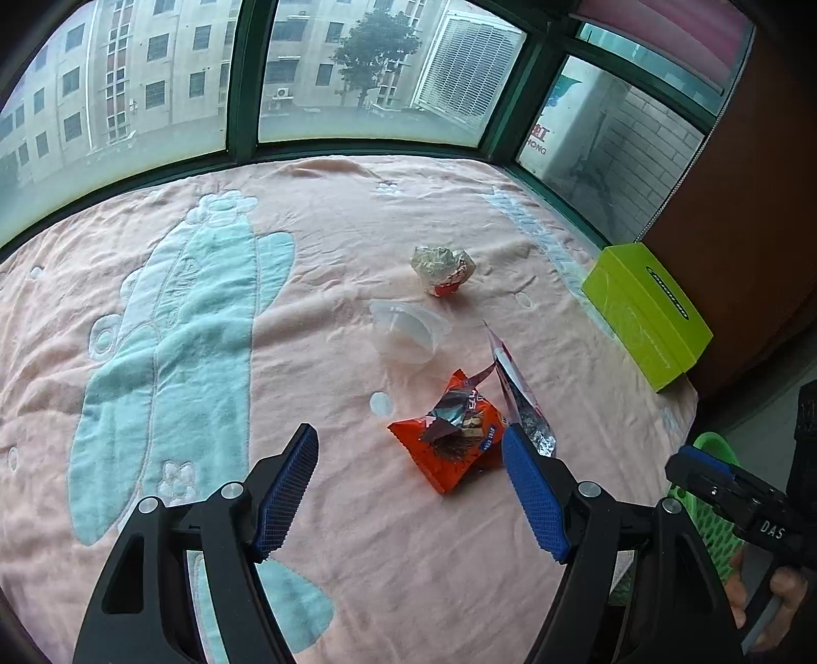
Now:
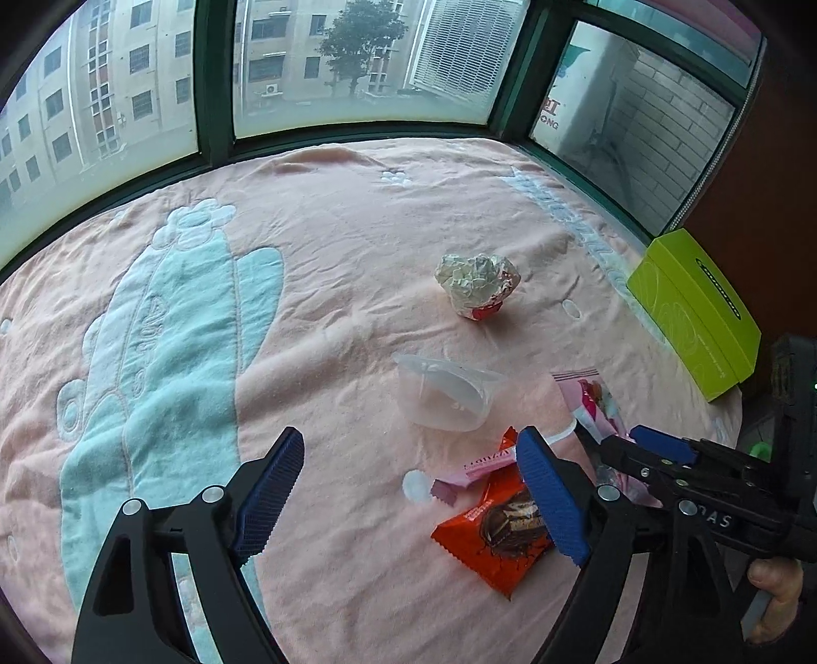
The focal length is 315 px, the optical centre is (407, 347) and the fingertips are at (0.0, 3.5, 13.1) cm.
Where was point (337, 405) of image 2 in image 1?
[327, 341]
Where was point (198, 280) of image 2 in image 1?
[226, 250]
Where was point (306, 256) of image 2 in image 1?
[312, 241]
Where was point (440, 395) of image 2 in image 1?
[403, 335]
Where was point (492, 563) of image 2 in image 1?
[435, 462]
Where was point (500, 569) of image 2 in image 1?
[441, 468]
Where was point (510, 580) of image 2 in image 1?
[449, 479]
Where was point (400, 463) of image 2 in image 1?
[369, 385]
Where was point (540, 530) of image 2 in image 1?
[473, 440]
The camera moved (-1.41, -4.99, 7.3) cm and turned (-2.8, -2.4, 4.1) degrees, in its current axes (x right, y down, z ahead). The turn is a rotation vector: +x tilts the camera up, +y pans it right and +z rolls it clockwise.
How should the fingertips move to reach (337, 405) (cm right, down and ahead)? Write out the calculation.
Match in image 1: (327, 341)
Lens distortion: small
With the camera's turn undone = (327, 341) rotated by (2.8, 2.4, -4.1) degrees = (340, 331)
Shift in y = 331 - 405 = -74 px
Pixels from centre = 331 - 347 = -16 px
Depth = (focal length * move down - pixels from centre * move ahead) / shift = (315 * (-4.99) - (-16) * 7.3) / (-74) = (-1571.85 - (-116.8)) / (-74) = -1455.05 / (-74) = 19.7 cm
Right of the camera ~ -4.5 cm
Down from the camera ~ 3.7 cm
Offset = (right, down, depth) - fingertips = (-4.5, 3.7, 19.7) - (0.0, 3.5, 13.1) = (-4.5, 0.2, 6.6) cm
Between the fingers? no
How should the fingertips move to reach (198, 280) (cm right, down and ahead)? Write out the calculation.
Match in image 1: (226, 250)
Lens distortion: significant, but it mostly cancels in the depth
With the camera's turn undone = (226, 250) rotated by (2.8, 2.4, -4.1) degrees = (234, 248)
Shift in x = 234 - 198 = 36 px
Pixels from centre = 234 - 407 = -173 px
Depth = (focal length * move right - pixels from centre * move ahead) / shift = (315 * (-1.41) - (-173) * 7.3) / 36 = (-444.15 - (-1262.9)) / 36 = 818.75 / 36 = 22.7 cm
Right of the camera ~ -18.3 cm
Down from the camera ~ -5.9 cm
Offset = (right, down, depth) - fingertips = (-18.3, -5.9, 22.7) - (0.0, 3.5, 13.1) = (-18.3, -9.4, 9.6) cm
Between the fingers? no
